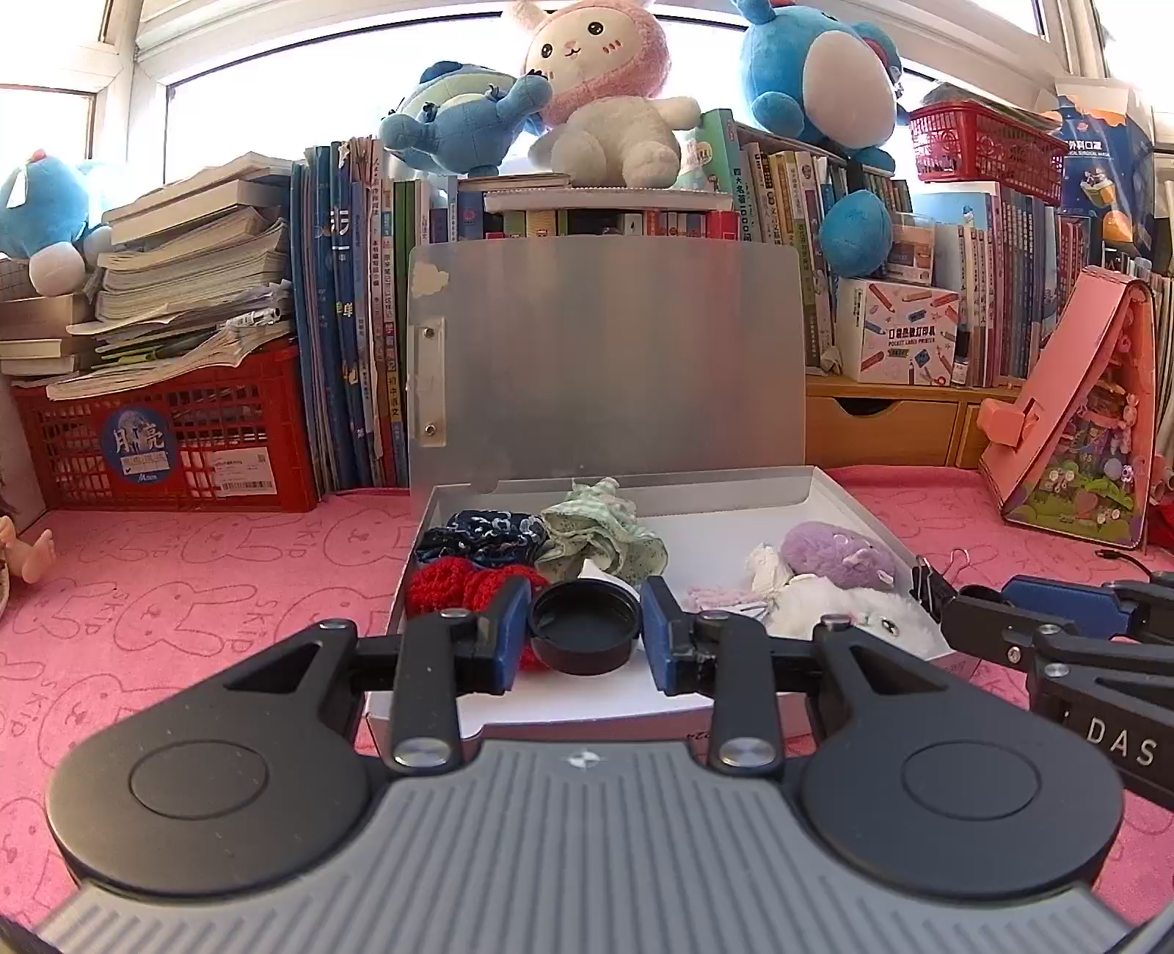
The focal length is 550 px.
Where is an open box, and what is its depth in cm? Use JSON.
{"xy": [838, 498], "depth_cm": 37.3}
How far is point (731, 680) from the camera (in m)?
0.079
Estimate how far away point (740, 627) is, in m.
0.100
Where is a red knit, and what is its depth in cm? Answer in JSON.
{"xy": [448, 584], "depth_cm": 26.8}
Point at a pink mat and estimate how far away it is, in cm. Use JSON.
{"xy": [184, 588], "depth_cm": 30.1}
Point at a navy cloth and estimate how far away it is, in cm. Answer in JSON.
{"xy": [485, 536], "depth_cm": 29.5}
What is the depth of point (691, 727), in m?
0.198
